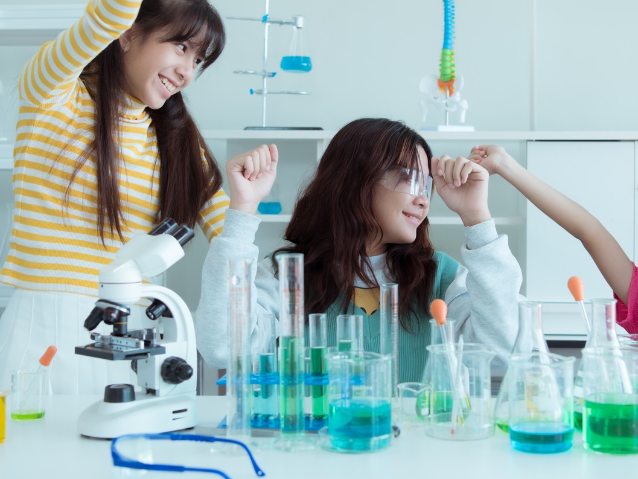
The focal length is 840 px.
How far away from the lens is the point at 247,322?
1210mm

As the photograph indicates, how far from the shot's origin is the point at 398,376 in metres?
1.84

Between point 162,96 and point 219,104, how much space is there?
142 centimetres

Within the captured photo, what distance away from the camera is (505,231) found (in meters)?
2.91

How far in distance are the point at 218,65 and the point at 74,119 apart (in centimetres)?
145

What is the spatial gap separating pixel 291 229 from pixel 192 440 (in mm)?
850

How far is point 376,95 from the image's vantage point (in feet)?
10.2

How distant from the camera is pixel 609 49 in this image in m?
2.99

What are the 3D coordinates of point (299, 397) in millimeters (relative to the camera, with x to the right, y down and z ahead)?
(-26, 223, 1214)

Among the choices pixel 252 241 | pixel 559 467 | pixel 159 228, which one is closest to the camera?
pixel 559 467

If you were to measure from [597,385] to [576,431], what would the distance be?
0.35ft

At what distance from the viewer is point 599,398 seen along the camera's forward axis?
117 centimetres

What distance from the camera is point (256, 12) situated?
10.3ft

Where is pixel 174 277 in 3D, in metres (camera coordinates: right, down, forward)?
(-0.54, 0.14, 3.20)

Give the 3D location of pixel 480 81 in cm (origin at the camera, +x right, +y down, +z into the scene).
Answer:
(60, -59, 306)

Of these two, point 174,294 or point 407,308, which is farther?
point 407,308

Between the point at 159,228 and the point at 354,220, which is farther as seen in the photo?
the point at 354,220

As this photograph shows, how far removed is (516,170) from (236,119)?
5.09ft

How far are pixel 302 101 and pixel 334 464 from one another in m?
2.16

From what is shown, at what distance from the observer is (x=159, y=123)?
191cm

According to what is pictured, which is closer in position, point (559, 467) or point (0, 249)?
point (559, 467)

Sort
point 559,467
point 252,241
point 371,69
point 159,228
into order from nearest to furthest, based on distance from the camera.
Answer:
point 559,467, point 159,228, point 252,241, point 371,69

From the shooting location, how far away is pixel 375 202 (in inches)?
74.0
